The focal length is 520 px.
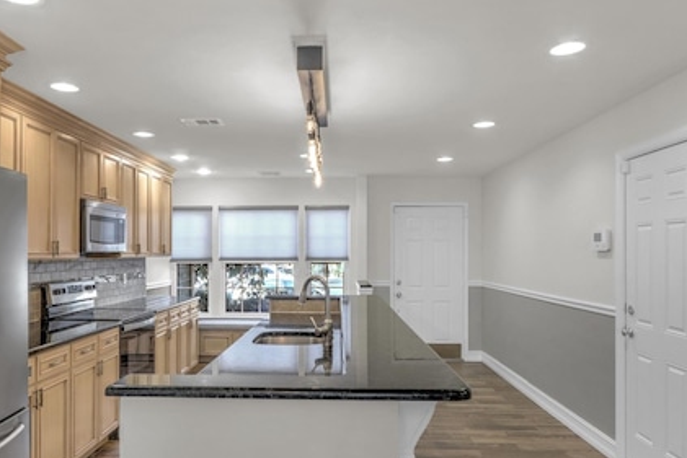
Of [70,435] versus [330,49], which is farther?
[70,435]

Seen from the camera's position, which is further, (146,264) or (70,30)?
(146,264)

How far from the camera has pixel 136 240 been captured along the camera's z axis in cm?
492

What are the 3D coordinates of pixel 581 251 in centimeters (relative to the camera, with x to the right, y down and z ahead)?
(186, 18, 420)

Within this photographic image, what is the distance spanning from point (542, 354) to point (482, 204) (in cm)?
260

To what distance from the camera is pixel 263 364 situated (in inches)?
81.1

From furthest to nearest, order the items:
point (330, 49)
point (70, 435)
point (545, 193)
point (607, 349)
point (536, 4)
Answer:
1. point (545, 193)
2. point (607, 349)
3. point (70, 435)
4. point (330, 49)
5. point (536, 4)

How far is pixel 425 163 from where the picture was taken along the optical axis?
6077 millimetres

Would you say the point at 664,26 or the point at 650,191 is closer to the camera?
the point at 664,26

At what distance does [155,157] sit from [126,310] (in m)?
1.69

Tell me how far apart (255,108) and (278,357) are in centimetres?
199

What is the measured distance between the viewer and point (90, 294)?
441 cm

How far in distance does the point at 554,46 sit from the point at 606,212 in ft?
5.53

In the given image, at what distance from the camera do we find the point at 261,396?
5.54 ft

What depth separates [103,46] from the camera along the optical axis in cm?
247

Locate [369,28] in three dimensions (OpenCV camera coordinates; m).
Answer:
(0.11, -0.90, 2.36)

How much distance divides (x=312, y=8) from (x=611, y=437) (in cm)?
348

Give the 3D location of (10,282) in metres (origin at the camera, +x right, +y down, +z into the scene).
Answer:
(-1.46, 0.24, 2.18)

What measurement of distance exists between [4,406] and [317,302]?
8.66 feet

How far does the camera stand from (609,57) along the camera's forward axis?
9.20 feet

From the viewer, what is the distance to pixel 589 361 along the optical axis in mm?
4041

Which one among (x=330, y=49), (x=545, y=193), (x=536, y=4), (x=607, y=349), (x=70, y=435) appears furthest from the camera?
(x=545, y=193)

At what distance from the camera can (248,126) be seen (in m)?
4.10
